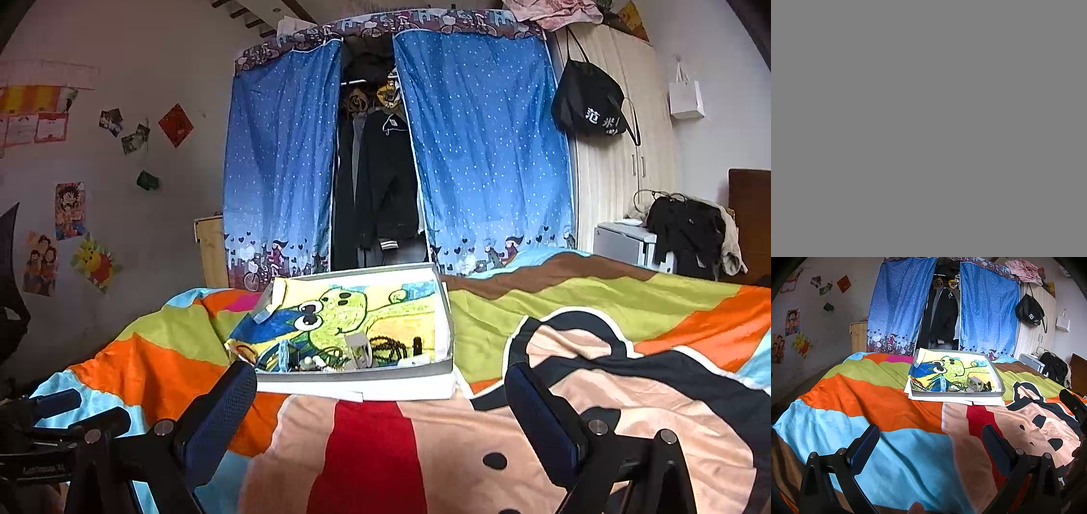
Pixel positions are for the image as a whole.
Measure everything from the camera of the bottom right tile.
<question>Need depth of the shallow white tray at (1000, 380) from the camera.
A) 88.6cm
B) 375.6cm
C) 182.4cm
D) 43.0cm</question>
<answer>D</answer>
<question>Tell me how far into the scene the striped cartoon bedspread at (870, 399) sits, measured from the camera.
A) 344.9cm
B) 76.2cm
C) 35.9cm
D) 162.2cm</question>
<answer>C</answer>
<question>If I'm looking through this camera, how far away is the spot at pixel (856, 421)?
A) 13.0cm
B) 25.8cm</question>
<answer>B</answer>
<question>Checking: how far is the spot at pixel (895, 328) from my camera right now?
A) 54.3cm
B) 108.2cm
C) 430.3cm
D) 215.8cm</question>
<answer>B</answer>
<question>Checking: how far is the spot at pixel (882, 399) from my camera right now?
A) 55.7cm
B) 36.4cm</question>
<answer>B</answer>
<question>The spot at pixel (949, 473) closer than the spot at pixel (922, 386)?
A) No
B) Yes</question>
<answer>B</answer>
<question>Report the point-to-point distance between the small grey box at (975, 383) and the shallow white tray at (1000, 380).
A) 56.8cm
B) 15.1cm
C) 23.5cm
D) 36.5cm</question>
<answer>B</answer>
